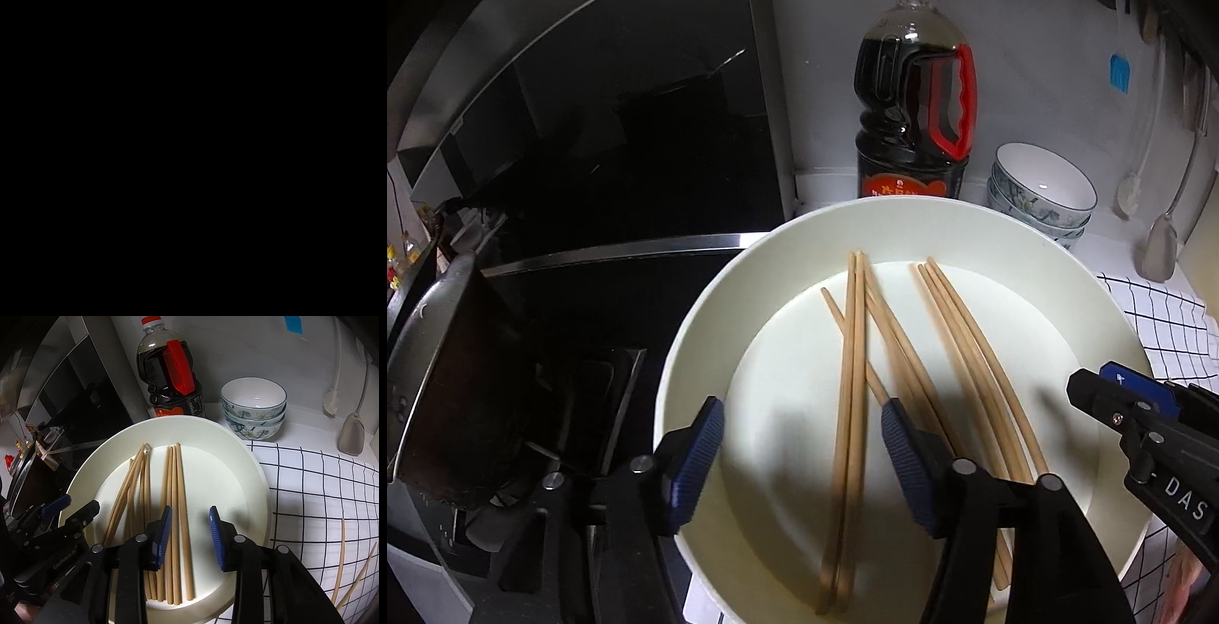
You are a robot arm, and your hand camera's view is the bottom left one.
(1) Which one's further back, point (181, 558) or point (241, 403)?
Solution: point (241, 403)
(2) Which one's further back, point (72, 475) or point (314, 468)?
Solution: point (72, 475)
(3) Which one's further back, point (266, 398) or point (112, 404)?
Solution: point (112, 404)
